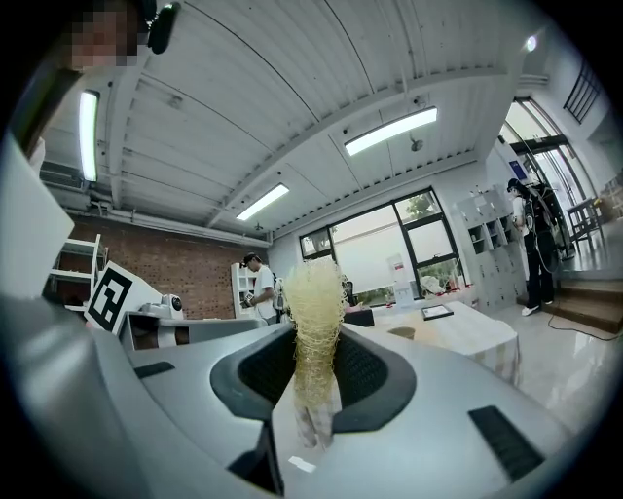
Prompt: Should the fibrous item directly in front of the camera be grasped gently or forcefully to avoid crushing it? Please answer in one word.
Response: Gently

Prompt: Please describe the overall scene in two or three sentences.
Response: The photo shows a bright indoor workspace with a white ceiling, long ceiling lights, a brick wall and large windows. A pale yellow fibrous object stands in front of the camera between dark gripper parts, with a cloth-covered table behind it. Several people are present, including one in the middle background and one near the steps on the right.

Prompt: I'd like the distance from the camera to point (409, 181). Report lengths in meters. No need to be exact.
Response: 2.6m.

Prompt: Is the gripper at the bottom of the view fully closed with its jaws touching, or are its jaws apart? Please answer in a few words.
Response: Jaws apart.

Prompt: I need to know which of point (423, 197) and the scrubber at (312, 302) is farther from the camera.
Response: Point (423, 197).

